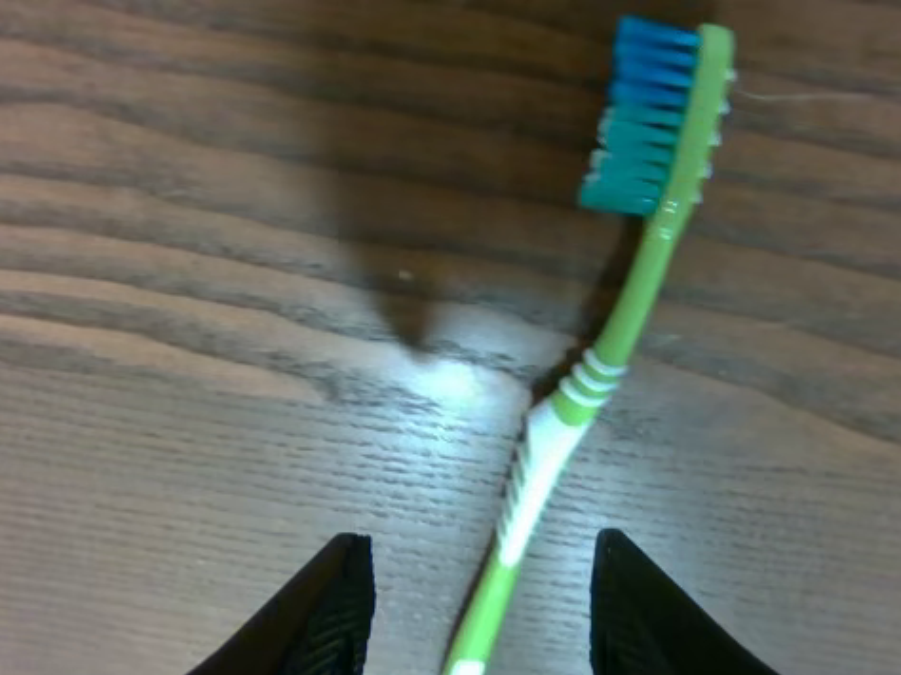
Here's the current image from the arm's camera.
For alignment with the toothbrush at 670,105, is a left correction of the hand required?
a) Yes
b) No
b
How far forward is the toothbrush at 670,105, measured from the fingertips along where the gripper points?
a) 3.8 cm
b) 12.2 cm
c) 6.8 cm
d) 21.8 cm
a
